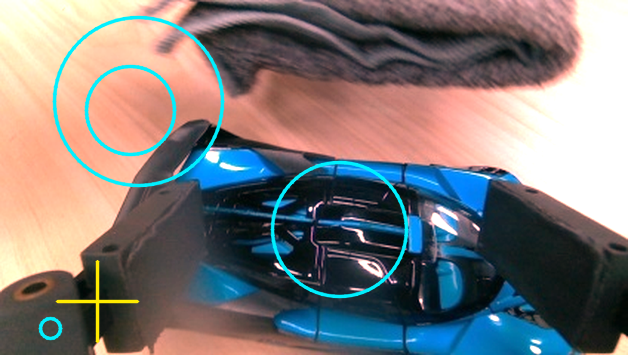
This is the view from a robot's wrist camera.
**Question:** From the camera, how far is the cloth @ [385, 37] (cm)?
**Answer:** 11.2 cm

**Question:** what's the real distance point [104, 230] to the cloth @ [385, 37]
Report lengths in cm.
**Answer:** 13.2 cm

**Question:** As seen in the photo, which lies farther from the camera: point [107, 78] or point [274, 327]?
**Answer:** Point [107, 78]

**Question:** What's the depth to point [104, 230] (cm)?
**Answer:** 13.0 cm

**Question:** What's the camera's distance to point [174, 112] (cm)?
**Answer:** 16.4 cm

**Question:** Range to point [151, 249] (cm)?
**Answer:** 6.2 cm

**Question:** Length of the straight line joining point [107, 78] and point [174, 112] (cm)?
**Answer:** 4.9 cm

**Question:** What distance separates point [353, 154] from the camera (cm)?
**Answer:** 14.9 cm

